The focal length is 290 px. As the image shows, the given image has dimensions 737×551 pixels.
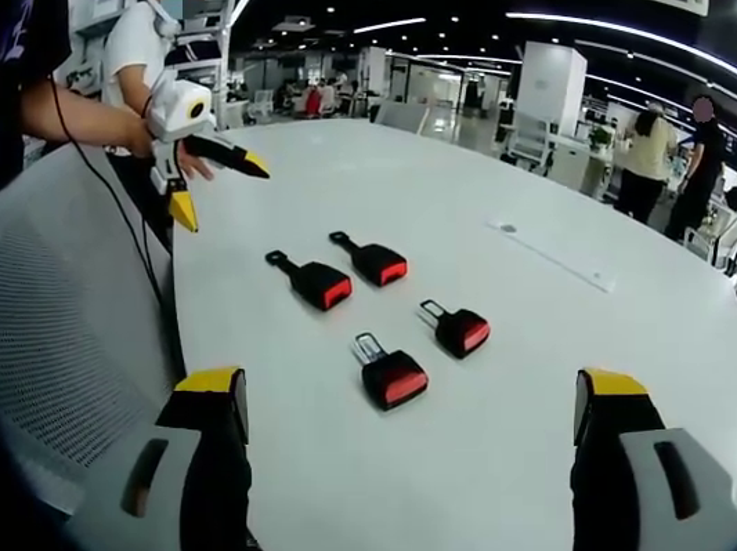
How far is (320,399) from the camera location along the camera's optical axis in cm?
26.5

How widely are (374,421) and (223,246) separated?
0.386m

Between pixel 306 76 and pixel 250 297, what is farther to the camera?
pixel 306 76

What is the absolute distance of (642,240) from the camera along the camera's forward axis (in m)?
0.664

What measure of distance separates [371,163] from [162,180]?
753 millimetres

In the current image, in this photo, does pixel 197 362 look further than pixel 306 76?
No

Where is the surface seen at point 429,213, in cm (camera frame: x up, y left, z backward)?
(14.1, -13.7, -64.2)

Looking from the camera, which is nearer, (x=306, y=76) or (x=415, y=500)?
(x=415, y=500)

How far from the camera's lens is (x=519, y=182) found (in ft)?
3.049

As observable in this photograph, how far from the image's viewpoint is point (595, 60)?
296.8cm

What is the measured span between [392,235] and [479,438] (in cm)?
39.1

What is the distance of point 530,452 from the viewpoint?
0.211 meters

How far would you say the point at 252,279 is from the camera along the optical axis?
40.7 centimetres

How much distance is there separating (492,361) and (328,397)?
0.189 metres

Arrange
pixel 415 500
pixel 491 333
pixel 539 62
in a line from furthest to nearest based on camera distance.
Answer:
pixel 539 62 > pixel 491 333 > pixel 415 500

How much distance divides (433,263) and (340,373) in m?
0.262

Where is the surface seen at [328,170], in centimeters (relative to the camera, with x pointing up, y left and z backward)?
(31.0, 12.4, -83.0)

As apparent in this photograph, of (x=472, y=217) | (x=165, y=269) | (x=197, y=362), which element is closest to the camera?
(x=197, y=362)

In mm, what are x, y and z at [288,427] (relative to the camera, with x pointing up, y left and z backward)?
(-140, 76, -236)

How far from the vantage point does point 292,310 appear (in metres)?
0.366

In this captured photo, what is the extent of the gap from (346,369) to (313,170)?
2.243 ft

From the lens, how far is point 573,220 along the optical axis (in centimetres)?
72.1

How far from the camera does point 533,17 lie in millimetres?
2686
